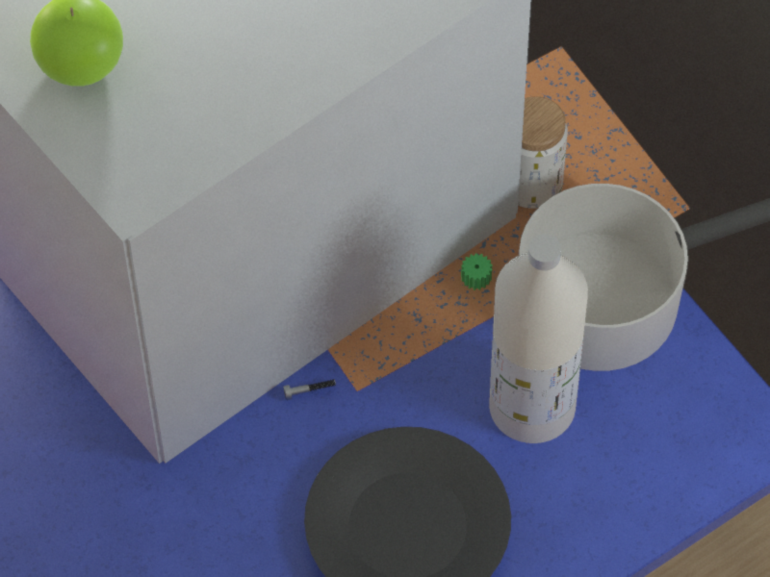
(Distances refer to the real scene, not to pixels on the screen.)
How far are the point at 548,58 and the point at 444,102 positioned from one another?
431 millimetres

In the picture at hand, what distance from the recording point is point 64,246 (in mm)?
2726

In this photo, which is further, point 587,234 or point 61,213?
point 587,234

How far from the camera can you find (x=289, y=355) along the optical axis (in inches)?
115.47

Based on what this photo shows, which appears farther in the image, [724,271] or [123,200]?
[724,271]

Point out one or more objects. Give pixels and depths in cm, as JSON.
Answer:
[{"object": "bottle", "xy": [537, 342], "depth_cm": 274.9}, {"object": "pot", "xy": [628, 263], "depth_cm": 302.9}]

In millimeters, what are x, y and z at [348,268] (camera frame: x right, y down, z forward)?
(-36, -20, 2881)

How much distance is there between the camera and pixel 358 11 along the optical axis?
105.02 inches

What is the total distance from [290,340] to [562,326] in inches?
12.54

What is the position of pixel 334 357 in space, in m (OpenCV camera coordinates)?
(-0.052, 0.071, 2.980)

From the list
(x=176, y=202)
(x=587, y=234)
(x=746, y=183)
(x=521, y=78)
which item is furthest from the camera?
(x=746, y=183)

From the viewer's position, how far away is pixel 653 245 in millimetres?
3020

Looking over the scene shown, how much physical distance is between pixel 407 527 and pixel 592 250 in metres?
0.374

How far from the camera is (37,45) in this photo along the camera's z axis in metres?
2.583

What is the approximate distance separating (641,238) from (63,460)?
642 mm

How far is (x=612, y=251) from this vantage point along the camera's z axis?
3.037m

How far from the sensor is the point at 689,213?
3657mm

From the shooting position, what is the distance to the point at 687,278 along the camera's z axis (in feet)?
12.374
